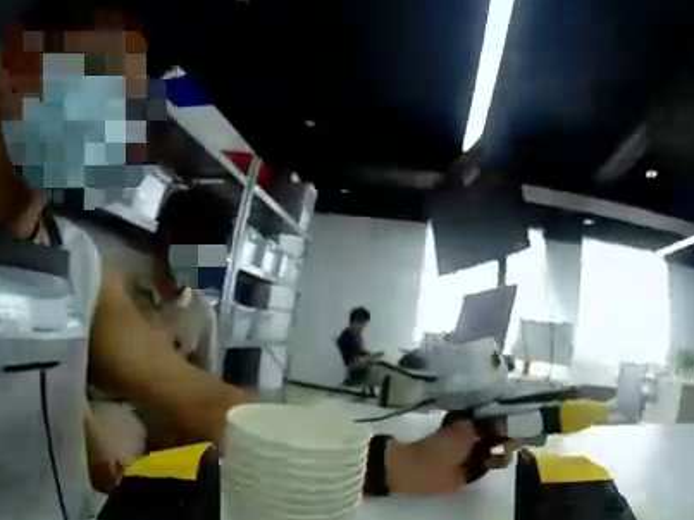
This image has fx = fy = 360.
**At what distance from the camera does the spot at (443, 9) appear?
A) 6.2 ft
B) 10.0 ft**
A

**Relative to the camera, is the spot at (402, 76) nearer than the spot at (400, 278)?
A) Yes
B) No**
A

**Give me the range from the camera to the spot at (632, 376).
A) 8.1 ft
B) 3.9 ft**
A

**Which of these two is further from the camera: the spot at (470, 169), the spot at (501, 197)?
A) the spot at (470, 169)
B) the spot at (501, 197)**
A

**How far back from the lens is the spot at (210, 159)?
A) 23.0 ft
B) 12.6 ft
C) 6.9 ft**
C

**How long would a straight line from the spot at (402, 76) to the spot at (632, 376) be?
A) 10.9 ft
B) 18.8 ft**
A

